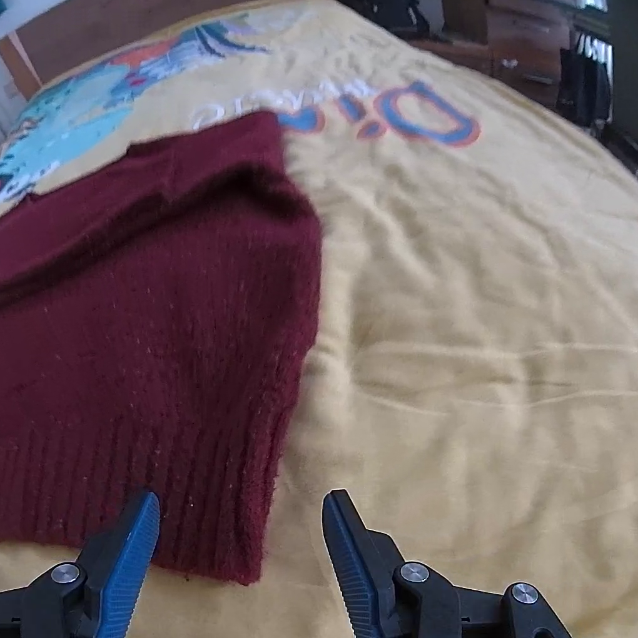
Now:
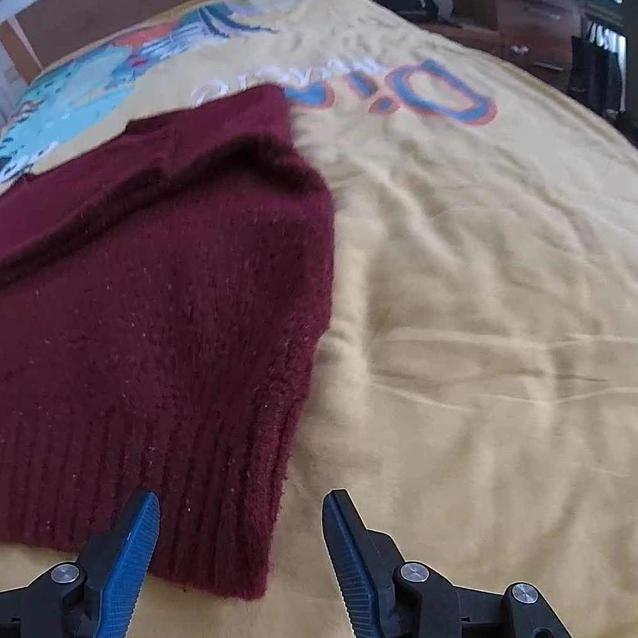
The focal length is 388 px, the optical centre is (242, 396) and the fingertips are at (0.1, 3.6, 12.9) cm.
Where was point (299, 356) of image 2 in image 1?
[289, 368]
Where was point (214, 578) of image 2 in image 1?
[214, 566]
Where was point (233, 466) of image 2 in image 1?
[231, 465]
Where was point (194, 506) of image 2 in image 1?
[196, 503]
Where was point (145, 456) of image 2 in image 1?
[151, 459]
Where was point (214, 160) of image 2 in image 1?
[211, 187]
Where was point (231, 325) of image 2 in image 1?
[228, 341]
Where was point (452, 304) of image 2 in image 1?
[429, 319]
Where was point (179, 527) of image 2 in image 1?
[182, 523]
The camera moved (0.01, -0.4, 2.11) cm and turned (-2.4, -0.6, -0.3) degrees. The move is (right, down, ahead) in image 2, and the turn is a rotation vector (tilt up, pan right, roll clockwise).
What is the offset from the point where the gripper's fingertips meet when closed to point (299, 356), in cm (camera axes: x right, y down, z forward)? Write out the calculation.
Match in image 1: (289, 368)
Lens distortion: small
With the camera's turn undone = (289, 368) rotated by (2.4, 0.6, 0.3) degrees = (294, 352)
Parallax in x = 294 − 299 = -5 px, too small to triangulate
Depth by eye ≈ 15.5 cm
Right of the camera = (x − centre x) × depth / focal length = (299 − 242) × 15.5 / 388 = 2.3 cm
Down from the camera = (y − centre y) × depth / focal length = (356 − 396) × 15.5 / 388 = -1.6 cm
From the fingertips = (right, down, depth) − fingertips = (2.3, -1.6, 15.5) − (0.1, 3.6, 12.9) = (2.2, -5.2, 2.6) cm
Is that point where the fingertips would close? no
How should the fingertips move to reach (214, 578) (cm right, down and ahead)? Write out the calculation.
Match in image 1: (214, 566)
Lens distortion: too large to triangulate
Depth by eye ≈ 14.0 cm
Right of the camera ≈ -1.1 cm
Down from the camera ≈ 7.1 cm
From the fingertips = (right, down, depth) − fingertips = (-1.1, 7.1, 14.0) − (0.1, 3.6, 12.9) = (-1.2, 3.5, 1.1) cm
Is that point where the fingertips would close? no
